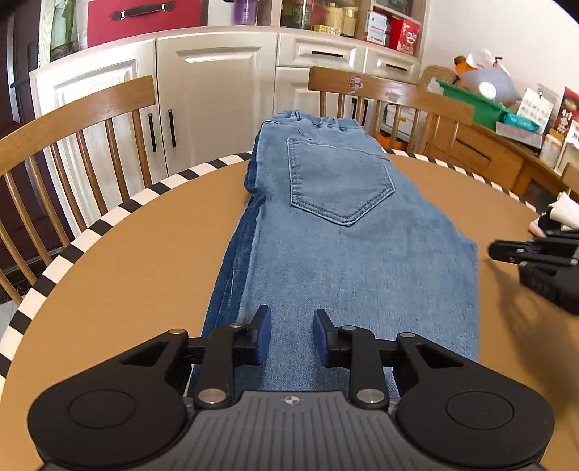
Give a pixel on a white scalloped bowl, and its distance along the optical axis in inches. This image doesn't seem to have a white scalloped bowl in it.
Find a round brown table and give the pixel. (127, 272)
